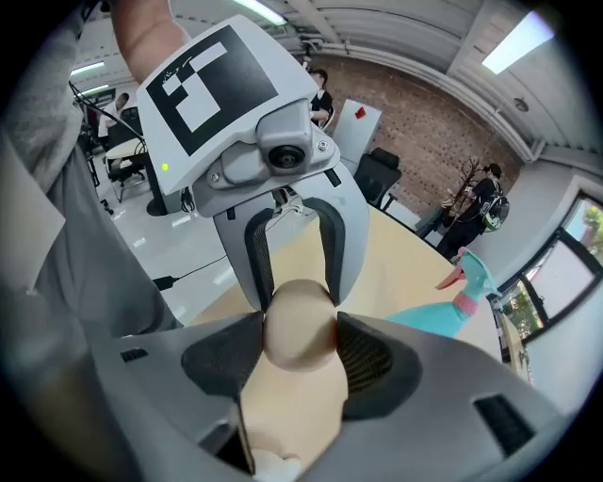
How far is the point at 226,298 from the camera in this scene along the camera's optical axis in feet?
0.731

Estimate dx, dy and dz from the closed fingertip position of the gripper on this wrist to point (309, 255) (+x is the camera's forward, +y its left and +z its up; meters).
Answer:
(0.241, -0.027, 0.025)

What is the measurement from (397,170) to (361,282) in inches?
65.78

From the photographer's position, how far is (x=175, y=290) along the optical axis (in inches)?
42.76

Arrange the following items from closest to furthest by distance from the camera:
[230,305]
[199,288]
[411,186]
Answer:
[230,305]
[199,288]
[411,186]

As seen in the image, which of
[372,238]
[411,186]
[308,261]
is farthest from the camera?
[411,186]

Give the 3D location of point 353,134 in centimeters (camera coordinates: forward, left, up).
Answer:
(160.7, -72.0, 151.9)

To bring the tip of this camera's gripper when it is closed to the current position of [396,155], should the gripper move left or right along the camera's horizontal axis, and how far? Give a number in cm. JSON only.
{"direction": "right", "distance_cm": 110.2}

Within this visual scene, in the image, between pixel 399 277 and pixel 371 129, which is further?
pixel 371 129

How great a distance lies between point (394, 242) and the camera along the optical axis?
440 mm

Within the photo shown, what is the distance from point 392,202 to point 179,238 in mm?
3256

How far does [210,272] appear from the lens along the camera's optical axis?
1284mm

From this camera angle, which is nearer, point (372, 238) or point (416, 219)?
point (372, 238)

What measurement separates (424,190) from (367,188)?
55.42 inches

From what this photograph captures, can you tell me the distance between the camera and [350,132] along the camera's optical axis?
1.619m

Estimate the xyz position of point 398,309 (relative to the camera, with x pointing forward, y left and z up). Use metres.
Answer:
(0.281, -0.228, -0.154)

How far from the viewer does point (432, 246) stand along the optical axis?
6.998 ft

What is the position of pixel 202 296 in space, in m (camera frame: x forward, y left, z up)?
(1.139, 0.937, -0.491)

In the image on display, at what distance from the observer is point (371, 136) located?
1.580m

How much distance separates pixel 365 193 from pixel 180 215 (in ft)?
7.829

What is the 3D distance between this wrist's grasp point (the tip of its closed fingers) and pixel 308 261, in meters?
0.231

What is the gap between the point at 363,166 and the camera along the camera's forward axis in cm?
143.3

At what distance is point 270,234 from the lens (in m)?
1.673

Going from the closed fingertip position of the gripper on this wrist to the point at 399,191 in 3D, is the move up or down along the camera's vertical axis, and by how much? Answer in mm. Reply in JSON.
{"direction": "up", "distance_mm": 978}

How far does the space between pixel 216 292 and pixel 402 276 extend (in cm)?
143.2

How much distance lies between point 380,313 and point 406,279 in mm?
160

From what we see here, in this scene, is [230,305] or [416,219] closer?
[230,305]
